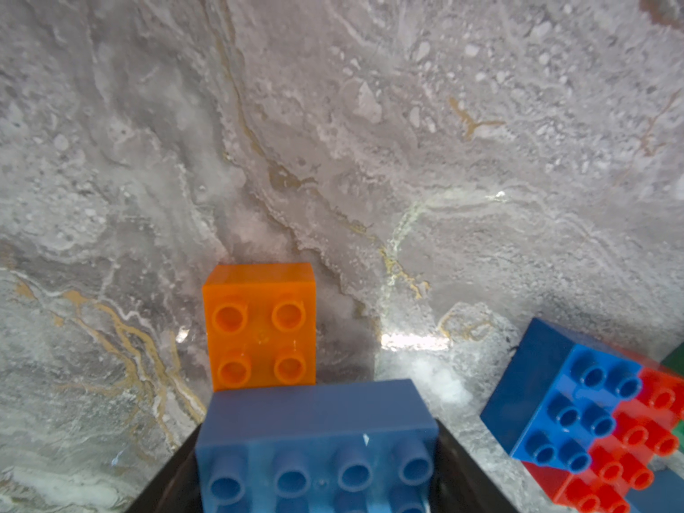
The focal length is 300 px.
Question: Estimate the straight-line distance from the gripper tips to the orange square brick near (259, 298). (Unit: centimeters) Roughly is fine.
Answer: 5

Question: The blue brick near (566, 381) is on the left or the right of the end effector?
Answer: right

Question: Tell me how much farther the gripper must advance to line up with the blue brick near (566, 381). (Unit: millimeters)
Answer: 15

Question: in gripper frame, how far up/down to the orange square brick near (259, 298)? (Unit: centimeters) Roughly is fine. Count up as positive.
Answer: 4

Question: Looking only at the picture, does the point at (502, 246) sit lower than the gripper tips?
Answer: no

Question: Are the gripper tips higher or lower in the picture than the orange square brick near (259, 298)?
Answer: lower

